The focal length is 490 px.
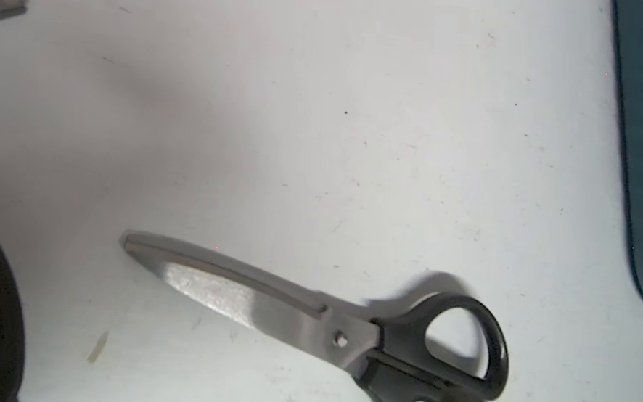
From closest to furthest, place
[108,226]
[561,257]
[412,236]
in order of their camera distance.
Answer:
[108,226], [412,236], [561,257]

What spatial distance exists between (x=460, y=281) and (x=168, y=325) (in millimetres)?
137

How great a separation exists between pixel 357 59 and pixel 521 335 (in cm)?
14.9

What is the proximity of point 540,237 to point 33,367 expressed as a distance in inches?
9.41

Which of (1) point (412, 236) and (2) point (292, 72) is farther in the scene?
(1) point (412, 236)

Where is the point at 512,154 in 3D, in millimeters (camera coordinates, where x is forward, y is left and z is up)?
(262, -89, 23)

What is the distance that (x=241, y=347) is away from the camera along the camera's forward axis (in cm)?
16.1

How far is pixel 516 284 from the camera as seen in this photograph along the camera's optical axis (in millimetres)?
262

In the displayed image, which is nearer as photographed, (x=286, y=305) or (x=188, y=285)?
(x=188, y=285)

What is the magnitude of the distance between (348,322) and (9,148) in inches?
4.87

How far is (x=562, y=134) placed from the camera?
0.294m

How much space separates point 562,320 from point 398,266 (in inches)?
4.79

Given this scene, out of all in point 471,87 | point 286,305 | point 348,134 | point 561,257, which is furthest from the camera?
point 561,257

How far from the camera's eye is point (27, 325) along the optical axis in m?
0.117

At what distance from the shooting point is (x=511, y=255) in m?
0.259

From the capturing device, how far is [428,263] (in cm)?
22.0

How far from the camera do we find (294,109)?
174 mm

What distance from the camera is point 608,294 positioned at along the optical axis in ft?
1.049

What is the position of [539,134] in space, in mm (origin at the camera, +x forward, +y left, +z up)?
(279, -108, 34)

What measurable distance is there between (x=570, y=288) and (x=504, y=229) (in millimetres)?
63

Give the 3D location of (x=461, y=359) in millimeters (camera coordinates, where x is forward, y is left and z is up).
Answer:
(233, -55, -60)

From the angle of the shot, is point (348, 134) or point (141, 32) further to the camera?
point (348, 134)

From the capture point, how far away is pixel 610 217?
0.325m
